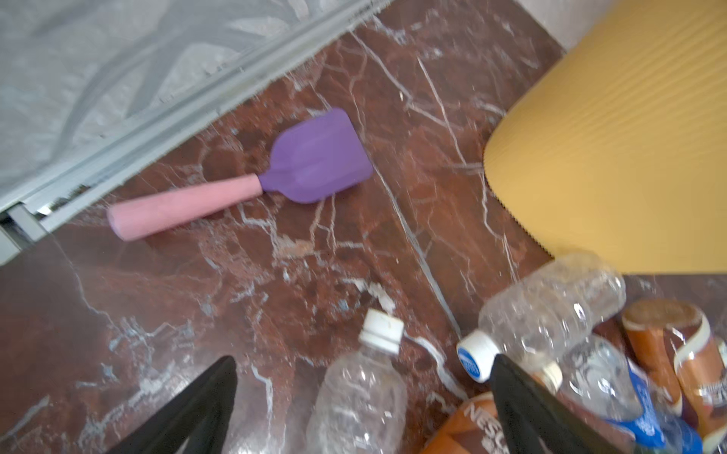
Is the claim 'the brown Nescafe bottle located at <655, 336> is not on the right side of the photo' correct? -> No.
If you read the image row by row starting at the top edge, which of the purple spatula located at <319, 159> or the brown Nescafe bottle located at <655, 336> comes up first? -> The purple spatula.
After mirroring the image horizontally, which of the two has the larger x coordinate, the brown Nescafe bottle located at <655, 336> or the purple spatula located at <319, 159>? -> The purple spatula.
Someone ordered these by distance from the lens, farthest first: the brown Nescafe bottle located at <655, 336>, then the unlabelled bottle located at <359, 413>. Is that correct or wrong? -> Correct.
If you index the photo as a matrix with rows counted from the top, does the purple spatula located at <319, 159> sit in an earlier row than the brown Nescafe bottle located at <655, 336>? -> Yes.
